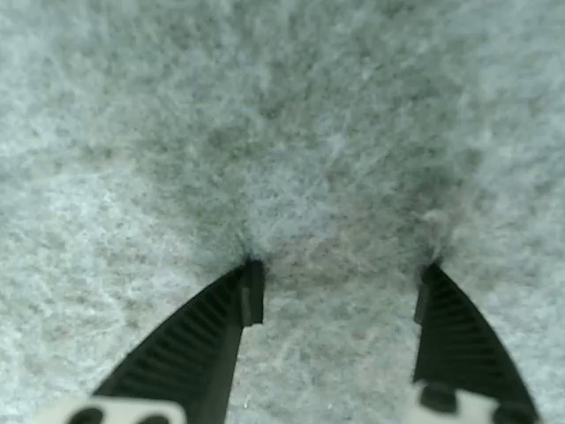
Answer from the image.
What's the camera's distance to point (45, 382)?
Around 153mm.
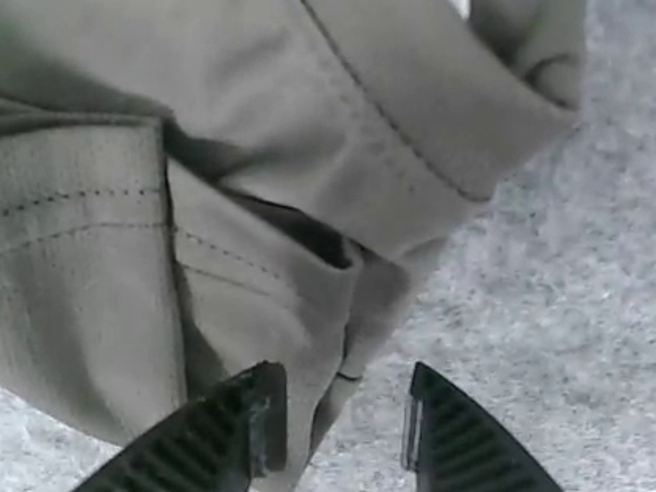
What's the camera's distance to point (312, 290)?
Around 132mm.
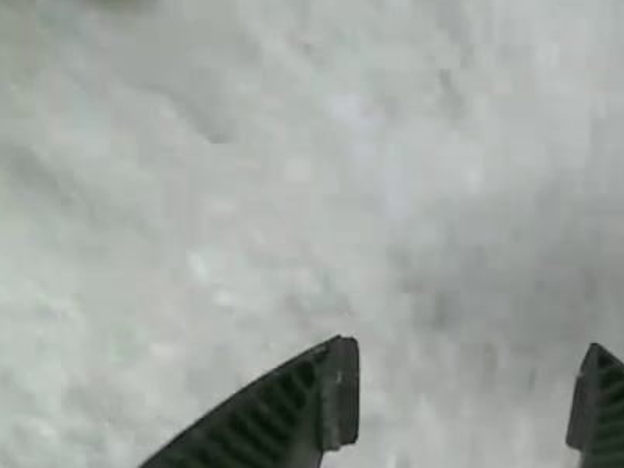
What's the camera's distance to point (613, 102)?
Around 128mm.
